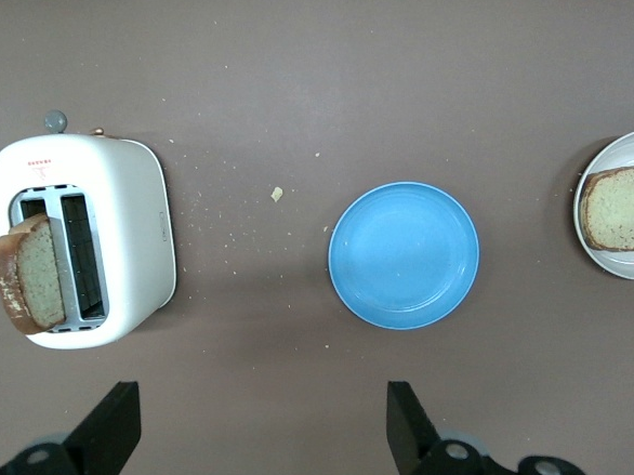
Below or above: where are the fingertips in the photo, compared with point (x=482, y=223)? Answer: below
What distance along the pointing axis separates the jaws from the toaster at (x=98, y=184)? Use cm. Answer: 25.4 cm
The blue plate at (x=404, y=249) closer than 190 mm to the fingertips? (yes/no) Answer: no
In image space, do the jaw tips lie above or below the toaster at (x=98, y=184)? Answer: below
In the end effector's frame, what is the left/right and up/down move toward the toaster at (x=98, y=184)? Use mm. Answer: left by 179 mm; up by 87 mm
